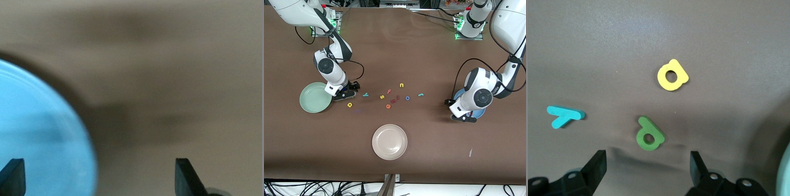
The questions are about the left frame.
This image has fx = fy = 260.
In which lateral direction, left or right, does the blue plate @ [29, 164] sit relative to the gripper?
left
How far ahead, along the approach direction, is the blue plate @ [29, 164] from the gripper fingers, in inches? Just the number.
2.4
